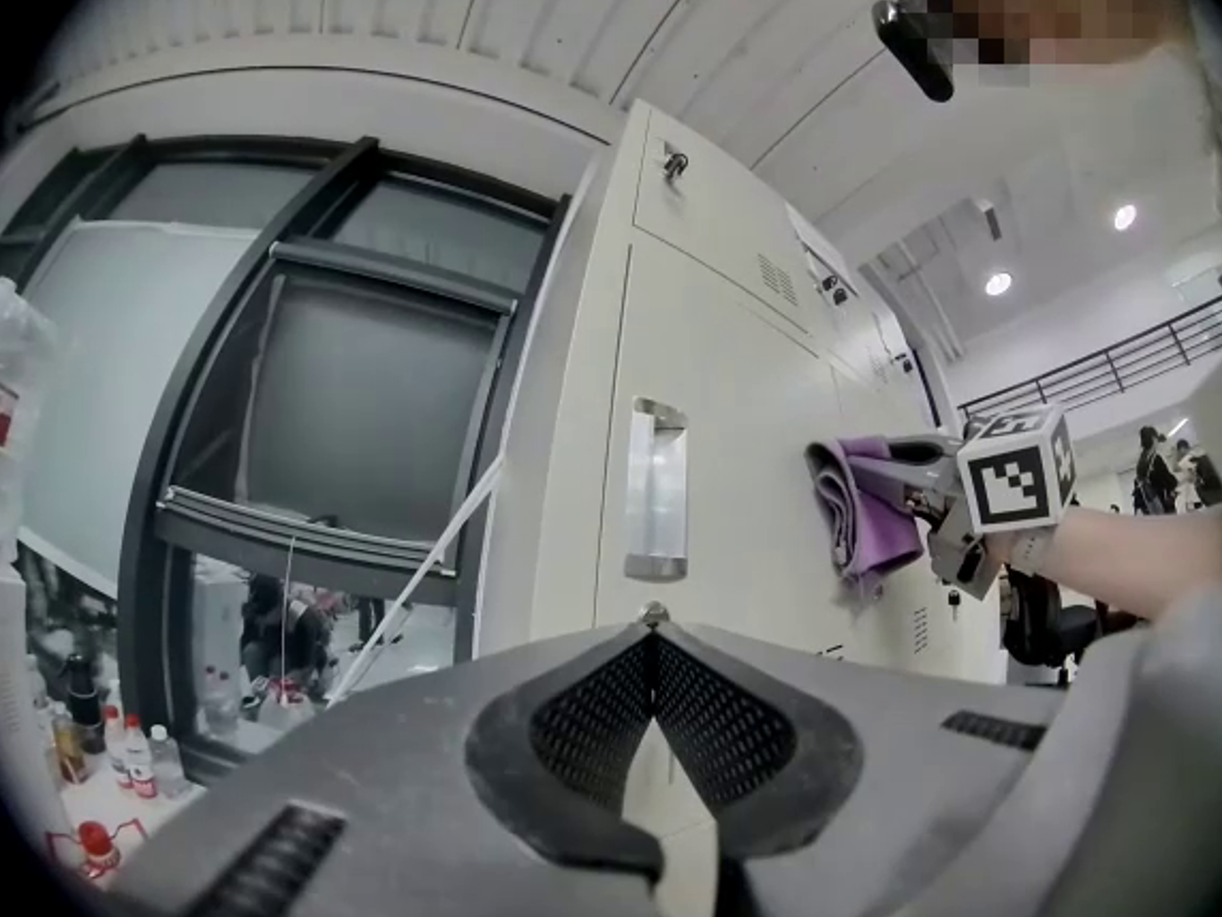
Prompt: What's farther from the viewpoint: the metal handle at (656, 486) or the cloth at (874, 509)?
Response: the cloth

